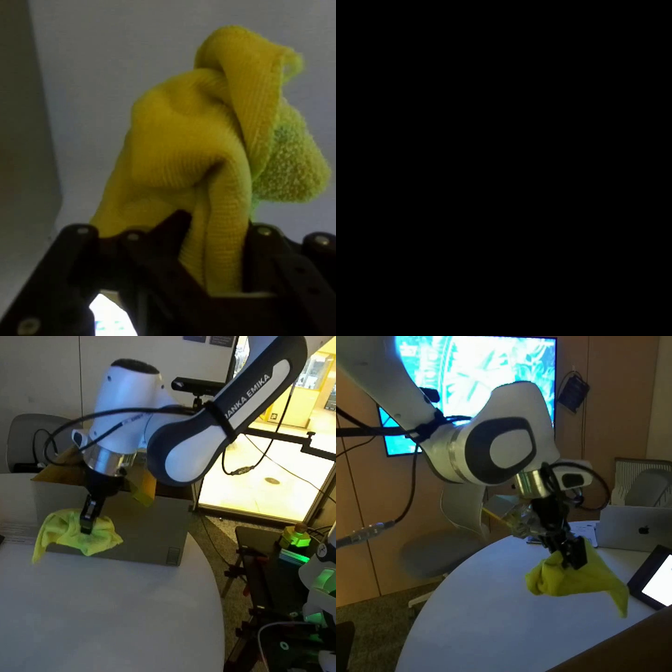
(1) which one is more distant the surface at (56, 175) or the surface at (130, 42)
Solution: The surface at (56, 175)
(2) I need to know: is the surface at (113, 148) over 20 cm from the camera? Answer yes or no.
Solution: Yes
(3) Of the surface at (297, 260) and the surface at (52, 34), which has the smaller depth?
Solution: The surface at (297, 260)
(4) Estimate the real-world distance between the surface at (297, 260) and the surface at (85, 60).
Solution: About 33.6 cm
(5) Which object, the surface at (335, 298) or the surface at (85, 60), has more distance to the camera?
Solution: The surface at (85, 60)
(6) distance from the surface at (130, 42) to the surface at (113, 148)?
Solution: About 13.5 cm
